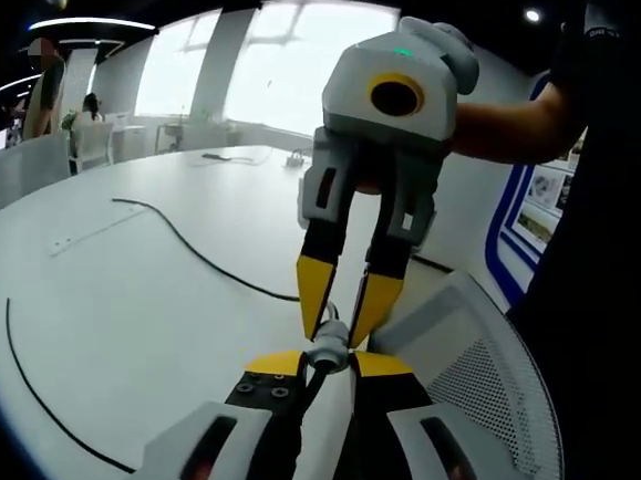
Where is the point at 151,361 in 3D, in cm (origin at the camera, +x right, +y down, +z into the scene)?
(-19.6, 13.6, 18.9)

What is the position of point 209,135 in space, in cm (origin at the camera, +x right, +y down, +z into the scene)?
(-85.2, -80.6, 152.9)

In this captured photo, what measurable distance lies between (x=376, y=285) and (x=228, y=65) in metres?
3.48

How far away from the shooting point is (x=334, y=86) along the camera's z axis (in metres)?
0.10

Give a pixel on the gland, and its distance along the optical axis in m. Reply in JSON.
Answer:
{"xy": [329, 345], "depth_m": 0.113}

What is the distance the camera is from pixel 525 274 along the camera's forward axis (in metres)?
1.24

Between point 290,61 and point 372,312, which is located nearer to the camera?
point 372,312

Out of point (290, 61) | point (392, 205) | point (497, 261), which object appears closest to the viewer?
point (392, 205)

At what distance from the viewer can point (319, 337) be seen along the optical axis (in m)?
0.12

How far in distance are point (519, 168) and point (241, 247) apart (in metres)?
2.19

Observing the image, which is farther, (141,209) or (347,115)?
(141,209)

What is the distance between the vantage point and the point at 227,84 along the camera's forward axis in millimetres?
2429

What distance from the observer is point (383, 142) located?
0.13m

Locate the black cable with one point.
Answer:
[303, 397]

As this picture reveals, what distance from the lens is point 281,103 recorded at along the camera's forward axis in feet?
7.98

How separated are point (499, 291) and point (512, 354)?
6.443ft

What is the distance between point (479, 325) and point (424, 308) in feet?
0.27

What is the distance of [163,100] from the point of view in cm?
277.1

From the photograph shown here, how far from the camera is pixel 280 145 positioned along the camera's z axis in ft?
8.46
